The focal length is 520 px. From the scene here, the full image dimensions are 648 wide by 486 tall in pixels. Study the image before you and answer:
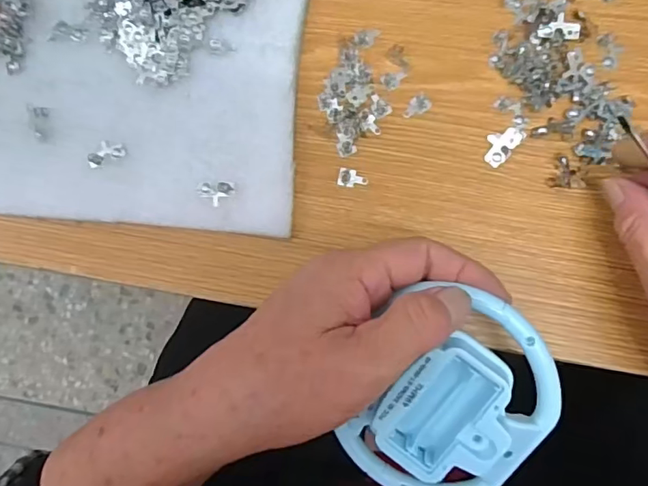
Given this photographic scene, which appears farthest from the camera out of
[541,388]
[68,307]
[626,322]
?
[68,307]

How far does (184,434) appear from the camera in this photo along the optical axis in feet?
0.674

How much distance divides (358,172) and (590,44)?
14.5cm

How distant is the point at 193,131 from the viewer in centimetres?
28.8

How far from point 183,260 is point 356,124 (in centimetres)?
12.2

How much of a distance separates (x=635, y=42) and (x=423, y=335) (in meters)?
0.209

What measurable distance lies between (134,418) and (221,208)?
113 mm

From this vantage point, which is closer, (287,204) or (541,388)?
(541,388)

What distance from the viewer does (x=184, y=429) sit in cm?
20.6

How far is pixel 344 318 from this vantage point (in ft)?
0.695

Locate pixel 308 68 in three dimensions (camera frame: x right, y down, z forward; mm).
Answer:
(-9, -99, 293)

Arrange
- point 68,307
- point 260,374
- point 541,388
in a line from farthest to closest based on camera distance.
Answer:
point 68,307 → point 541,388 → point 260,374

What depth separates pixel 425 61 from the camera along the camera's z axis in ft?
0.954

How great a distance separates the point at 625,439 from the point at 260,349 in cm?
35.4

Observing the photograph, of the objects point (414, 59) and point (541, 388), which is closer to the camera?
point (541, 388)

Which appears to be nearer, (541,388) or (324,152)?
(541,388)

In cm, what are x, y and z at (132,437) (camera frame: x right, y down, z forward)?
(-7.8, 7.9, 21.5)

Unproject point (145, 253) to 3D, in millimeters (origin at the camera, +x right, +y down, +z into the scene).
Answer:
(-100, 6, 289)

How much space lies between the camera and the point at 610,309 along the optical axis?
275 mm

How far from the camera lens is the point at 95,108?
11.53 inches

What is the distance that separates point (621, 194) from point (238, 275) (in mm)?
197

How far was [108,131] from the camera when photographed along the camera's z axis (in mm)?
291

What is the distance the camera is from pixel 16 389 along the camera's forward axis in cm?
108.4
